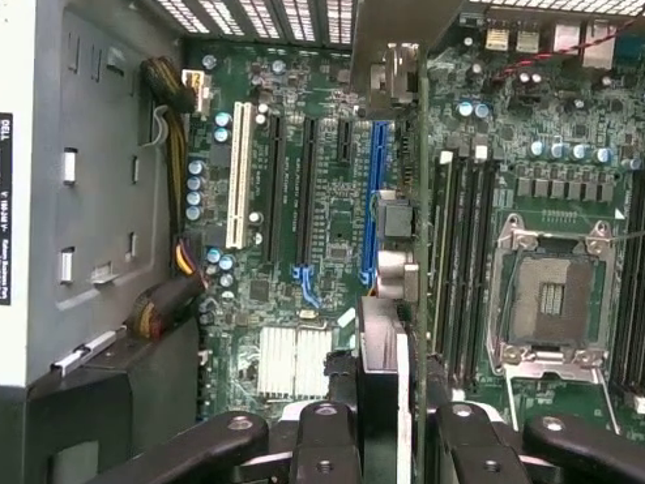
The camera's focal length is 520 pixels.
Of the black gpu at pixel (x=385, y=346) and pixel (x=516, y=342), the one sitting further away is pixel (x=516, y=342).
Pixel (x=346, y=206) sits 12.4 in from the camera.
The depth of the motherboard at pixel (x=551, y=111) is 11.9 in.
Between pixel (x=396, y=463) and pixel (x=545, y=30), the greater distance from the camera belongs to pixel (x=545, y=30).
